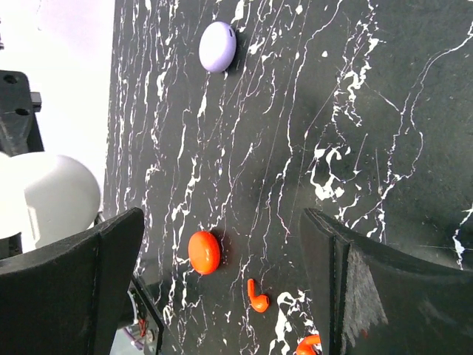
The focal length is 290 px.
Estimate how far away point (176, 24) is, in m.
0.39
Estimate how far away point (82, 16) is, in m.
0.58
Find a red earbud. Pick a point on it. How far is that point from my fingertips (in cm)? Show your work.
Where the fingertips would meet: at (221, 213), depth ≈ 14.9 cm
Red earbud: at (260, 302), depth ≈ 27.1 cm
Ahead = object depth - fingertip depth = 27.1 - 14.9 = 12.2 cm
Right of the fingertips ≈ 3.0 cm
Down from the fingertips ≈ 9.8 cm
Straight-line distance = √(ahead² + right² + down²) = √(12.2² + 3.0² + 9.8²) = 15.9 cm
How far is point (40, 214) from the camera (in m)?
0.11
